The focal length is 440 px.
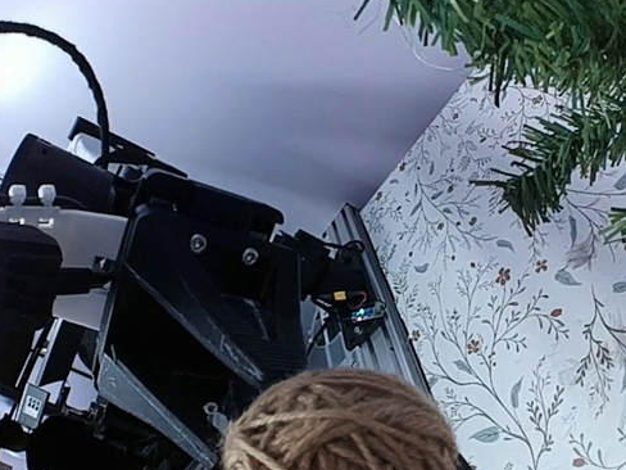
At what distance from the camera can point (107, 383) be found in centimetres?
15.4

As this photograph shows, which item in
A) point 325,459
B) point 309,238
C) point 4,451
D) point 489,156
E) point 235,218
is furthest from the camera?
point 4,451

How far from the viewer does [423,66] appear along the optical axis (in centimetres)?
69.2

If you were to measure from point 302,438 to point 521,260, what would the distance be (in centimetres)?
39.0

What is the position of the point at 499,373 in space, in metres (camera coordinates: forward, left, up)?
(0.360, -0.169, -0.125)

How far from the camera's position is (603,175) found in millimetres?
349

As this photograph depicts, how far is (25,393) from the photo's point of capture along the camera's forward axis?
291.2 cm

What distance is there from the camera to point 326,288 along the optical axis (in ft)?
1.999

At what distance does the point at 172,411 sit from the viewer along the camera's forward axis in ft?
0.445

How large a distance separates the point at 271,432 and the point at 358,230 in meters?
0.669

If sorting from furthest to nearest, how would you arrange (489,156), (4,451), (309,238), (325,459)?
(4,451)
(309,238)
(489,156)
(325,459)

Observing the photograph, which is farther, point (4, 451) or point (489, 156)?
point (4, 451)

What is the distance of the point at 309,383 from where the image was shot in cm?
7.8

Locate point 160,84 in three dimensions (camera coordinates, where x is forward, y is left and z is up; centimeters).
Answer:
(66.9, 25.3, 25.0)

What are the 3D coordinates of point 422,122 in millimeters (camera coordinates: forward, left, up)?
(746, -193, 201)

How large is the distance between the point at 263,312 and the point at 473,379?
0.303 metres

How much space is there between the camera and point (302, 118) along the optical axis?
0.726m

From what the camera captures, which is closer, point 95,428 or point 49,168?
point 49,168

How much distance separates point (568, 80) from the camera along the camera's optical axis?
0.358 ft

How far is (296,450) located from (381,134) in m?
0.728

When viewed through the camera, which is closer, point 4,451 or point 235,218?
point 235,218

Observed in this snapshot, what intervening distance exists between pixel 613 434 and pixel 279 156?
25.65 inches

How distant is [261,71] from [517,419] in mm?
611
